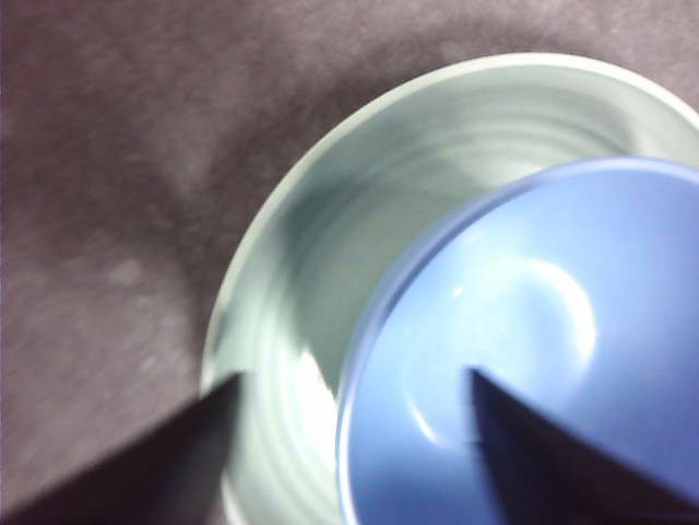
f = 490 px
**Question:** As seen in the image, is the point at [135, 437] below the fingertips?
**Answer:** Yep.

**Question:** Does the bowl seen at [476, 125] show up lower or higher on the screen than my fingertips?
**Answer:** The bowl seen at [476, 125] is higher in the image.

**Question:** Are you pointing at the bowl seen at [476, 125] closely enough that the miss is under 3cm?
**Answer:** Nope

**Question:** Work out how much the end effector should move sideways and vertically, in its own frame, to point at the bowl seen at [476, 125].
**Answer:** Shift 0.036m right and 0.057m up.

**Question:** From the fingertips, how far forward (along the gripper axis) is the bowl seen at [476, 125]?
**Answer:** Looks like 0.056m.

